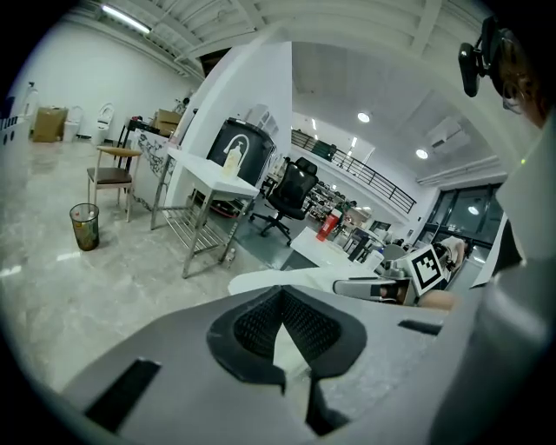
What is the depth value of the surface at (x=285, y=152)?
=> approx. 4.68 m
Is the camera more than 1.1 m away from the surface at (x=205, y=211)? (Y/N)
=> N
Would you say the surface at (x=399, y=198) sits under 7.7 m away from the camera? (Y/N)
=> Y
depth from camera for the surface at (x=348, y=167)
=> approx. 5.63 m
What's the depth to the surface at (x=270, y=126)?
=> approx. 2.73 m
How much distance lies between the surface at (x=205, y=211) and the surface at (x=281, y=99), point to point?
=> approx. 3.62 m
